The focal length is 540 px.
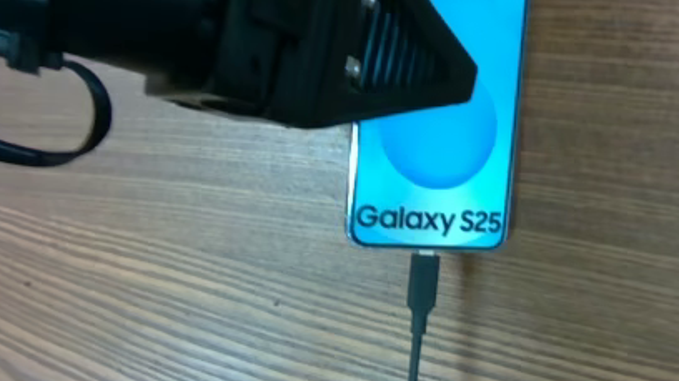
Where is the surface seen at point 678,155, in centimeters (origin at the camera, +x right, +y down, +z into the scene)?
(13.3, -1.4, 19.8)

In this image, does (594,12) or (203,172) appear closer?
(594,12)

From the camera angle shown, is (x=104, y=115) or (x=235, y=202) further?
(x=104, y=115)

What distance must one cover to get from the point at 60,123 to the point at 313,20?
0.911ft

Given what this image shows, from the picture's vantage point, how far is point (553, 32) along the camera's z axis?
8.75 inches

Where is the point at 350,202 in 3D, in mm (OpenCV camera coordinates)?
(6, 6, 254)

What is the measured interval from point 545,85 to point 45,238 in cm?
32.6

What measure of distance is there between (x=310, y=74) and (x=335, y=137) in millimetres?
125

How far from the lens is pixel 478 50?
228 mm

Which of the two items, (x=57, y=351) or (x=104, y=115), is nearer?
(x=104, y=115)

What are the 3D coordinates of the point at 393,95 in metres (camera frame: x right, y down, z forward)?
(0.018, -0.031, 0.178)

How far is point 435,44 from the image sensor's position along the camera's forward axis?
18.3 centimetres

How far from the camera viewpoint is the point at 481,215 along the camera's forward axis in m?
0.228

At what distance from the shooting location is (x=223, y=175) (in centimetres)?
30.6

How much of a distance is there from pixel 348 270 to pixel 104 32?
164 mm

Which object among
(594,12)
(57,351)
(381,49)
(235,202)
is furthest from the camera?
(57,351)

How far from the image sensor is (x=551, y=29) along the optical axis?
0.222m

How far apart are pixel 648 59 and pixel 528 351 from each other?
0.433 ft

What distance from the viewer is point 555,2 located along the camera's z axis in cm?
22.2

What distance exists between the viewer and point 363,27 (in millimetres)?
168

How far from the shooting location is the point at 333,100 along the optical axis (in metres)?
0.156

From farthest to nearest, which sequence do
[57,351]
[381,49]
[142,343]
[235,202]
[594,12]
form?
[57,351], [142,343], [235,202], [594,12], [381,49]

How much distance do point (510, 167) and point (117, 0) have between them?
156 millimetres
